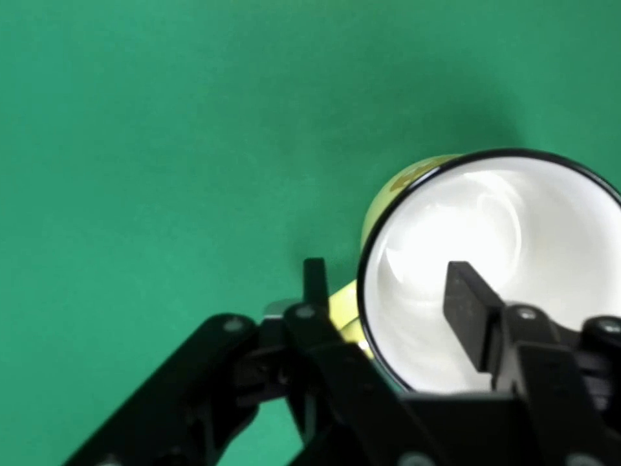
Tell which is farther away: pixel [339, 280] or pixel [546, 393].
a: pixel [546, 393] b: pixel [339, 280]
b
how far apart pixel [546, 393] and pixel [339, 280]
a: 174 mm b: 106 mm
a
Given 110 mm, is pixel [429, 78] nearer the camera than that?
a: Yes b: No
b
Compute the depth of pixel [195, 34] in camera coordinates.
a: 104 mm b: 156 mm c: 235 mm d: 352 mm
c
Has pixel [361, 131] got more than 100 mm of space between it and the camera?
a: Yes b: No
a
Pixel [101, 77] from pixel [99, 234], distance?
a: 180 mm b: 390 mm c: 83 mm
c
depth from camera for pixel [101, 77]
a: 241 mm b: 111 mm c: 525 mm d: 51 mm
a
